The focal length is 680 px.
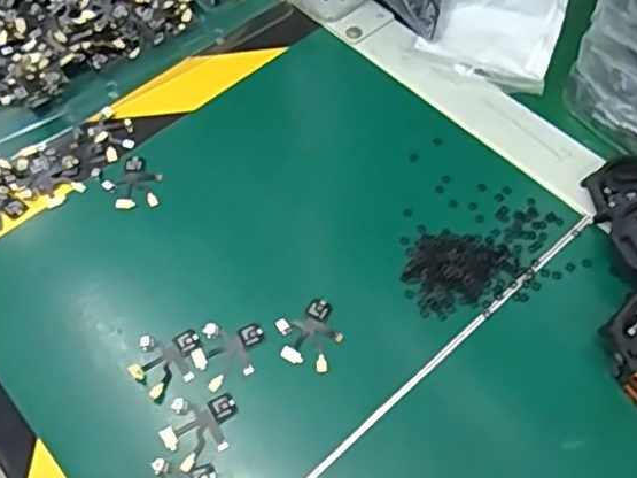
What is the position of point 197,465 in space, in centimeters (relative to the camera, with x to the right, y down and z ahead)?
(-5.4, 10.1, 30.5)

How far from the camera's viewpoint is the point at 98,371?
331 millimetres

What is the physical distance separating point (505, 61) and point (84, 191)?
0.272m

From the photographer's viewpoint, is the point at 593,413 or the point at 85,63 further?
the point at 85,63

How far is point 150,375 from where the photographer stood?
1.077 feet

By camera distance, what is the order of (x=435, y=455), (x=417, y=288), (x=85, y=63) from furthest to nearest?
(x=85, y=63) → (x=417, y=288) → (x=435, y=455)

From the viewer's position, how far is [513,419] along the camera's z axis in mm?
312

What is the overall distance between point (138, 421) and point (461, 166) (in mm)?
223

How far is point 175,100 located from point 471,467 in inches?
10.84

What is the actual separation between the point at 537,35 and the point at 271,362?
287mm

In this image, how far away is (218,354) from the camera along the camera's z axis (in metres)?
0.334

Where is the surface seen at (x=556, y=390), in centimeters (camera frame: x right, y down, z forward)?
(11.1, 7.1, 32.0)

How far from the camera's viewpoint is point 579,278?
13.89 inches

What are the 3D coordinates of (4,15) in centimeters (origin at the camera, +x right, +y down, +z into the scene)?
(-20.7, -14.7, 45.1)

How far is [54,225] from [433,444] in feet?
0.764

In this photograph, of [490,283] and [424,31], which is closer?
[490,283]

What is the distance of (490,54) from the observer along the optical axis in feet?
1.451

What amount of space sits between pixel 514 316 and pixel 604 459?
0.076 metres

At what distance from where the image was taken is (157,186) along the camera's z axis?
1.285ft

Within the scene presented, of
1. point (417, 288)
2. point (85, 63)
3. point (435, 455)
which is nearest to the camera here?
point (435, 455)

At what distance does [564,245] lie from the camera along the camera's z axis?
364 millimetres

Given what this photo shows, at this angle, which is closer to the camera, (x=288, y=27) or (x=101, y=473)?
(x=101, y=473)

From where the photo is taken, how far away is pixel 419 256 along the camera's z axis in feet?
1.177
